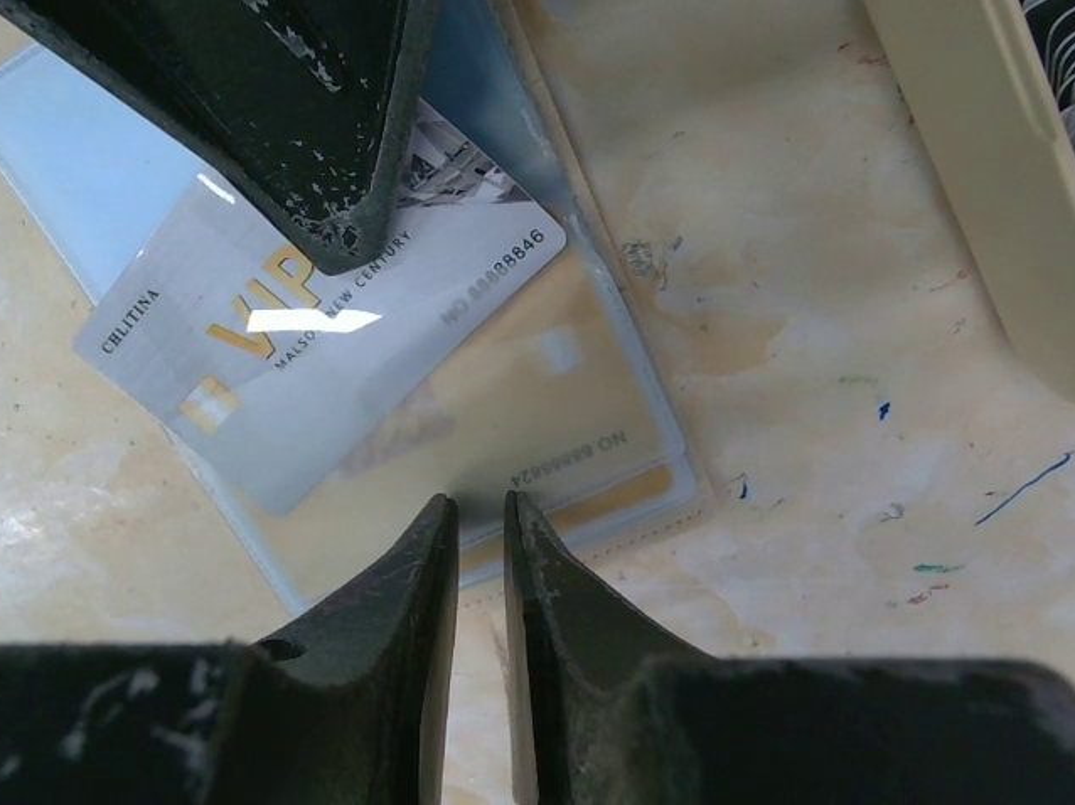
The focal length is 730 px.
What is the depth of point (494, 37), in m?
0.13
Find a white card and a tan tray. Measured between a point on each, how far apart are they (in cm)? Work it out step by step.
White card: at (265, 351), depth ~ 14.1 cm
Tan tray: at (959, 46), depth ~ 10.3 cm
Difference across the image ~ 11.8 cm
Depth difference = 14.1 - 10.3 = 3.8 cm
Distance = sqrt(difference across the image**2 + depth difference**2) = sqrt(11.8**2 + 3.8**2) = 12.4 cm
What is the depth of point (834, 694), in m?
0.03
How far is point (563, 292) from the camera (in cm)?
13.7
